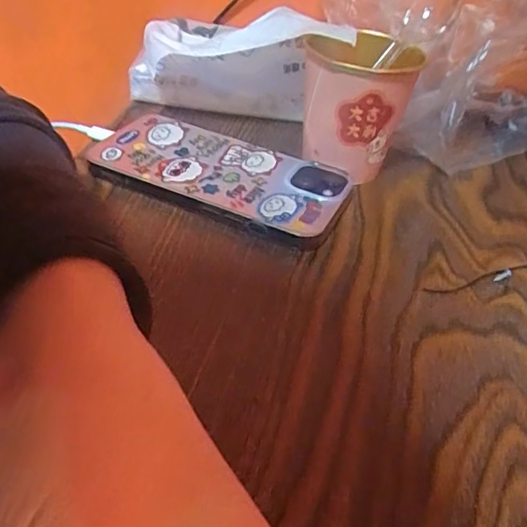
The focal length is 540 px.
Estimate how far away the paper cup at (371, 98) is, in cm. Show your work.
Edges: (361, 30), (361, 184)
Real span across the view: about 9.3 cm
Span in pixels = 184 - 30 = 154 px
Depth = focal length * real span / span in pixels = 540 * 9.3 / 154 = 32.6 cm
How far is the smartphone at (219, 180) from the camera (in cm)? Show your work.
Edges: (100, 141), (339, 215)
Real span across the view: about 14.6 cm
Span in pixels = sqrt((339 - 100)^2 + (215 - 141)^2) = 250 px
Depth = focal length * real span / span in pixels = 540 * 14.6 / 250 = 31.5 cm
